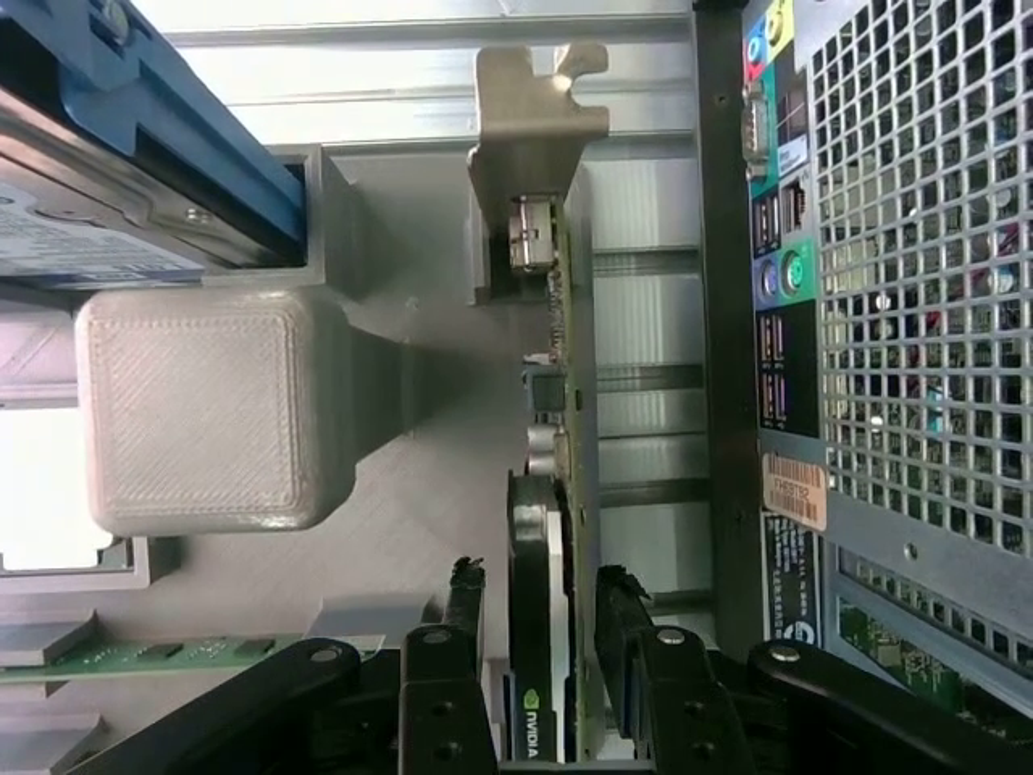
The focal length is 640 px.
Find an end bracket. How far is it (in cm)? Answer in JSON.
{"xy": [533, 115], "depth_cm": 9.1}
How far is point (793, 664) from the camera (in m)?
0.098
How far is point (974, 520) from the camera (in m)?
0.114
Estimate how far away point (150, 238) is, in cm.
13.7
